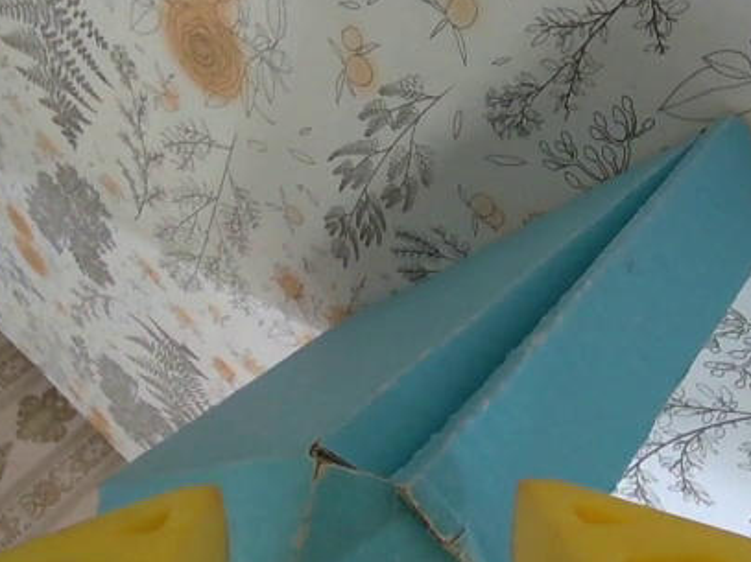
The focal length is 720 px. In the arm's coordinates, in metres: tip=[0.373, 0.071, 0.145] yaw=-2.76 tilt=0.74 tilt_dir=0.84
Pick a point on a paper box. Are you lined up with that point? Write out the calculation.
Paper box: at (369, 459)
Going straight down, the gripper lands at: (719, 93)
Offset right in the picture ~ -0.008 m
Offset up in the picture ~ -0.006 m
Picture right, in the arm's axes = (cos(yaw), sin(yaw)) = (cos(-2.76), sin(-2.76)) = (-0.928, -0.372)
Picture up, in the arm's axes = (-sin(yaw), cos(yaw)) = (0.372, -0.928)
Move = offset right * picture right + offset up * picture up = -0.008 * (-0.928, -0.372) + (-0.006) * (0.372, -0.928) = (0.005, 0.009) m
Goal = tip + move = (0.373, 0.071) + (0.005, 0.009) = (0.378, 0.080) m
Length of the move = sqrt(0.005**2 + 0.009**2) = 0.010 m
Lined up (within 0.02 m)? 0.010 < 0.02, so yes
